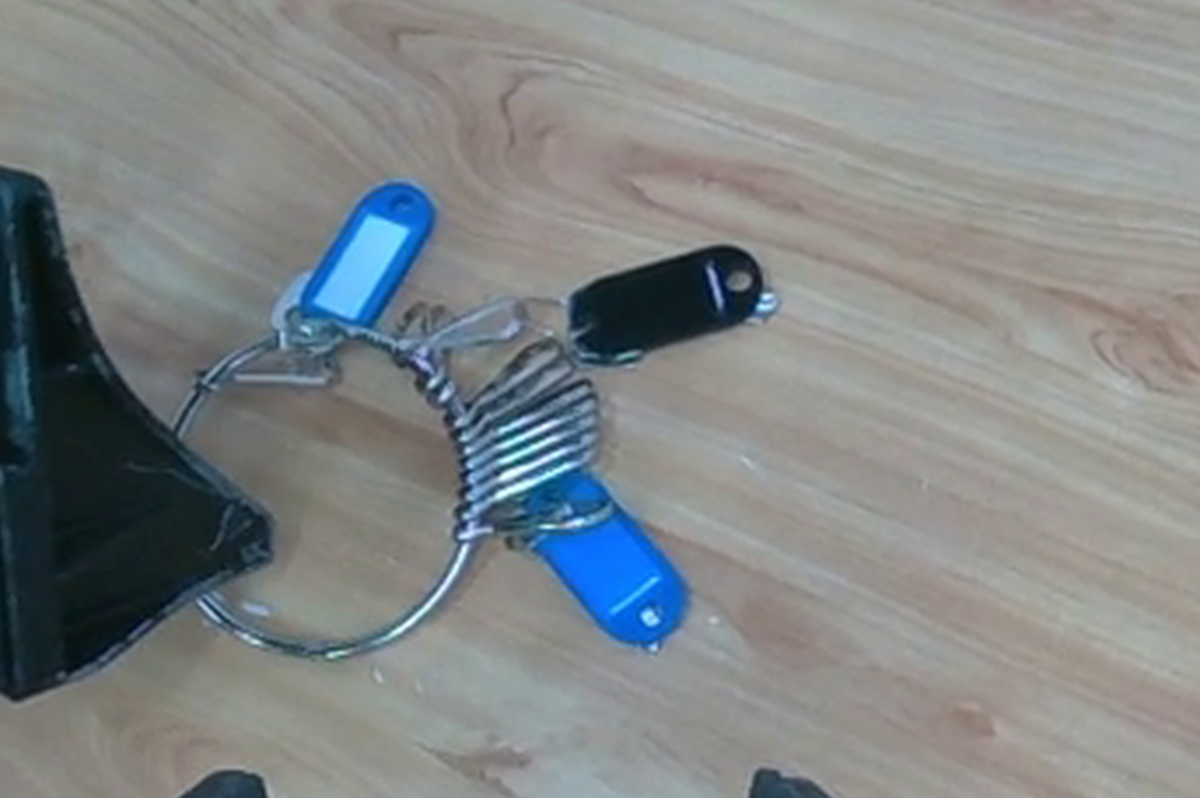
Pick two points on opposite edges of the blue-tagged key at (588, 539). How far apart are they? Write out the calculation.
True size ≈ 4.7 cm
Opposite edges: (542, 486), (669, 631)
Size in the image = √((669 − 542)² + (631 − 486)²) = 193 px
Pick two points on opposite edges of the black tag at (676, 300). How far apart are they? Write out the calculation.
True size ≈ 5.0 cm
Opposite edges: (572, 335), (761, 272)
Size in the image = √((761 − 572)² + (335 − 272)²) = 199 px
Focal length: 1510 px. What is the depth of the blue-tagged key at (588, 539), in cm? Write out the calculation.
Depth = focal length × true size ÷ size in the image = 1510 × 4.7 ÷ 193 = 36.8 cm
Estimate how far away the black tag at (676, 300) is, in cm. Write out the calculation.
Depth = focal length × true size ÷ size in the image = 1510 × 5.0 ÷ 199 = 37.9 cm
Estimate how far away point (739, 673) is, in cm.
35.1
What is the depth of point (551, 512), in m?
0.363
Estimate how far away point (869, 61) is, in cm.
39.0
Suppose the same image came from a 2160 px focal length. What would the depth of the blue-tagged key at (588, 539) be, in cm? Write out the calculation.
Depth = focal length × true size ÷ size in the image = 2160 × 4.7 ÷ 193 = 52.6 cm
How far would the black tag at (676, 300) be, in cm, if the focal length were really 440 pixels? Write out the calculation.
Depth = focal length × true size ÷ size in the image = 440 × 5.0 ÷ 199 = 11.1 cm
